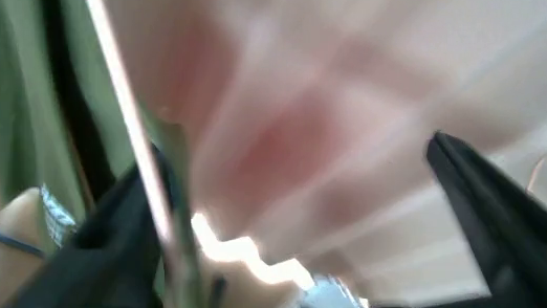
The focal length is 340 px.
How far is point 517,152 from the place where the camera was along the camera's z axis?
442mm

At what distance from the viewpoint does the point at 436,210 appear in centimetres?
59.0

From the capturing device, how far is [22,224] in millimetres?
817

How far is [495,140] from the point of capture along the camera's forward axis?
448 millimetres

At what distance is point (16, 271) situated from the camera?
77.3cm

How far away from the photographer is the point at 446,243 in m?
0.654

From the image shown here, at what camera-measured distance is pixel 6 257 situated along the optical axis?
2.539 ft
